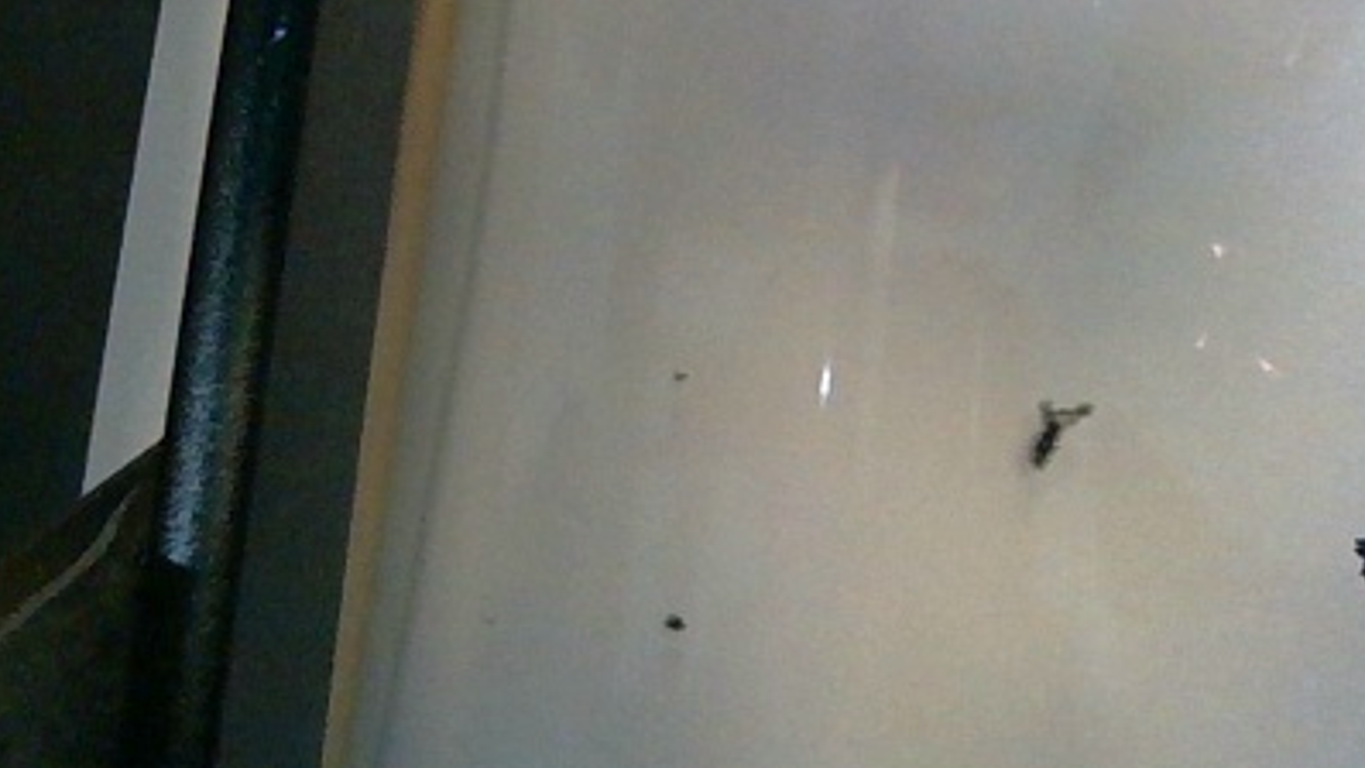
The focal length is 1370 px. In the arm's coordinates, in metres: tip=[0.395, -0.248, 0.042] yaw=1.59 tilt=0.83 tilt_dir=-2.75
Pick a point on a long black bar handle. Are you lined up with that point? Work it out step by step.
Long black bar handle: at (293, 25)
Going straight down, the gripper lands at: (1041, 498)
Offset right in the picture ~ -0.025 m
Offset up in the picture ~ 0.025 m
Picture right, in the arm's axes = (cos(yaw), sin(yaw)) = (cos(1.59), sin(1.59)) = (-0.019, 1.000)
Picture up, in the arm's axes = (-sin(yaw), cos(yaw)) = (-1.000, -0.019)
Move = offset right * picture right + offset up * picture up = -0.025 * (-0.019, 1.000) + 0.025 * (-1.000, -0.019) = (-0.025, -0.025) m
Goal = tip + move = (0.395, -0.248) + (-0.025, -0.025) = (0.370, -0.273) m
Length of the move = sqrt((-0.025)**2 + (-0.025)**2) = 0.035 m
Lined up (within 0.02 m)? 0.035 >= 0.02, so no
